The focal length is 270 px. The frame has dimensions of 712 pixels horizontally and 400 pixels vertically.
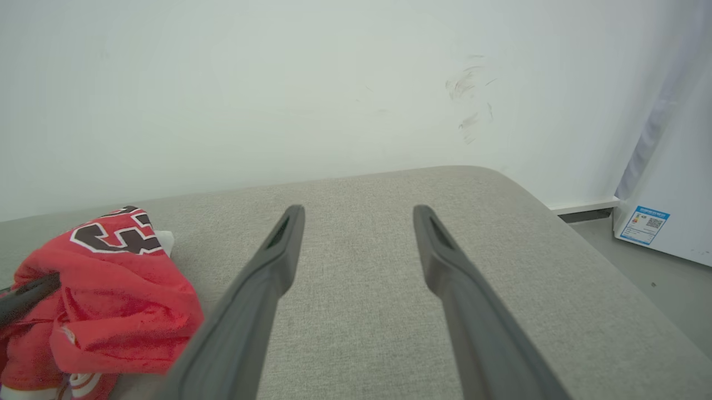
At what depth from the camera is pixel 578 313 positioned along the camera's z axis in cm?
24.3

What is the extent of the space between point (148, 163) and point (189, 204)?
28.9cm

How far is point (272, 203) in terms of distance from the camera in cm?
43.1

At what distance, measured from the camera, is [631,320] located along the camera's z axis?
23.4cm

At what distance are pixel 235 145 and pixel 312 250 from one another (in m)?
0.425

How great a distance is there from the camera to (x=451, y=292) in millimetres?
76

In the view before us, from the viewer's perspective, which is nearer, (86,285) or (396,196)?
(86,285)

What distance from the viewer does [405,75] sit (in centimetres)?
59.2

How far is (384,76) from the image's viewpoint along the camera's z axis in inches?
23.21

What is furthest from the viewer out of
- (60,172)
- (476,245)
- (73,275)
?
(60,172)

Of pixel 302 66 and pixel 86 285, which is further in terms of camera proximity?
pixel 302 66

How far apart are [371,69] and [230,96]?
1.011 feet

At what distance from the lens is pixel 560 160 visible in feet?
2.424

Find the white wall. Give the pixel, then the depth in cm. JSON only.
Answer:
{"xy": [277, 84], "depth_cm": 57.6}

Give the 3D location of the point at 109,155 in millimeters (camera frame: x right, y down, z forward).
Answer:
(-575, -95, 615)

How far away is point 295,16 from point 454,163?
49.5cm

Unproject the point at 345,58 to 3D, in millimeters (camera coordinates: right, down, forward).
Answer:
(-21, -287, 565)

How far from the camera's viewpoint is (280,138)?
0.635 m
